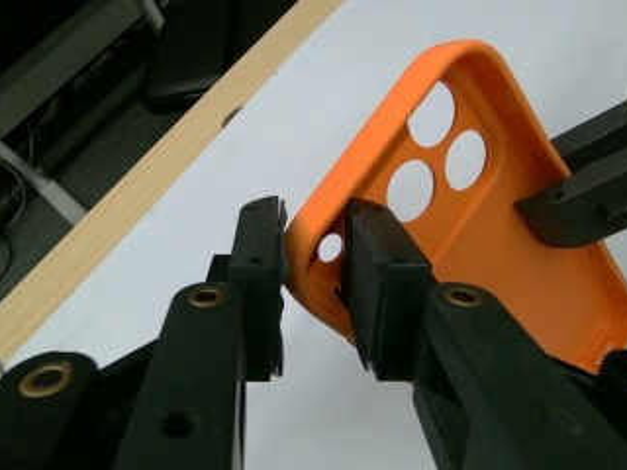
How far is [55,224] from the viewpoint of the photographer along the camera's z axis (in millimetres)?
1399

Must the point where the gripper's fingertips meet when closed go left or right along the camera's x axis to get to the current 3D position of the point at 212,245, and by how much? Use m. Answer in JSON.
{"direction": "left", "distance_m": 0.089}

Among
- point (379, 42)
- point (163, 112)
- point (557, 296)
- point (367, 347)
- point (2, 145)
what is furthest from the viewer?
point (2, 145)

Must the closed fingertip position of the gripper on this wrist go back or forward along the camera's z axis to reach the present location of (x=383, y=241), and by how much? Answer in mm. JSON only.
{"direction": "back", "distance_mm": 29}

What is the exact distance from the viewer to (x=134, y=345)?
1.074 ft

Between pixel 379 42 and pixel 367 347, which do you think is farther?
pixel 379 42

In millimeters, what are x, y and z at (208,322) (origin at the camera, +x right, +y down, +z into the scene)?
(-16, 14, 66)

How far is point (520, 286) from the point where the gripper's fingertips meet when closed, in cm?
7.5

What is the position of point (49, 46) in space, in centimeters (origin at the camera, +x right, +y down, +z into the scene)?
(-87.9, -63.1, 135.2)

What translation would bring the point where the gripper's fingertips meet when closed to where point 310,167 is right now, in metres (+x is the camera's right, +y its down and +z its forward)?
(-0.005, -0.067, 0.262)

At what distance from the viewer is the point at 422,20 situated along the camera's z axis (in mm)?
440

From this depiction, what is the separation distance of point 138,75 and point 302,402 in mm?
1863

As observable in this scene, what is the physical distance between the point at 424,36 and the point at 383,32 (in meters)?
0.04

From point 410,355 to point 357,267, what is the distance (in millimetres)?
20

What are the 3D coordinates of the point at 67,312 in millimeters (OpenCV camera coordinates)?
(-219, 69, 364)

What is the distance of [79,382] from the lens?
5.5cm

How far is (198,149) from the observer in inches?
18.26

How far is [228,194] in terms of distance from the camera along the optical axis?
386mm

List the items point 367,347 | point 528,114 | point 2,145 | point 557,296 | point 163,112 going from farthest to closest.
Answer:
point 2,145 > point 163,112 > point 557,296 > point 528,114 > point 367,347

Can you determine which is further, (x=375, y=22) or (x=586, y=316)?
(x=375, y=22)

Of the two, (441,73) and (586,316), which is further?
(586,316)

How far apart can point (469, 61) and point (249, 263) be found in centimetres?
7.1

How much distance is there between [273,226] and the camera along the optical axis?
0.10m

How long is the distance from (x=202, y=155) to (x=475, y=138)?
0.25m

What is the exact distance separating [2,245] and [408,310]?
173.1 centimetres

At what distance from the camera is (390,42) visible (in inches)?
17.16

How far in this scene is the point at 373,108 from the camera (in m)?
0.39
